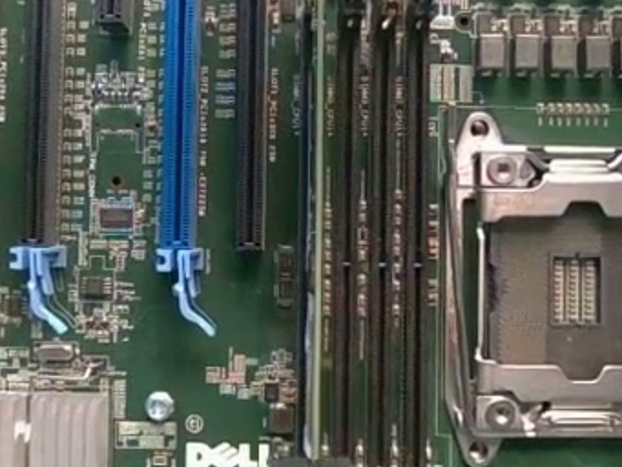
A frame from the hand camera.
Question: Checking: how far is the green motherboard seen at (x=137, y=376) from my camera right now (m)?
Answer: 0.211 metres

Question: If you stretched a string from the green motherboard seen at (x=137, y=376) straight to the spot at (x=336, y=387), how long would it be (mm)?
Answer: 58 millimetres

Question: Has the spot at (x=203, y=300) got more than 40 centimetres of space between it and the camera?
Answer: no

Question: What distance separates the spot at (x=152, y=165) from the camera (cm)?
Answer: 21.2 centimetres

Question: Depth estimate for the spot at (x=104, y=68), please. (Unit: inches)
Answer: 8.3 inches

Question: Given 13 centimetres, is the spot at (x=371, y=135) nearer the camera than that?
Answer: no

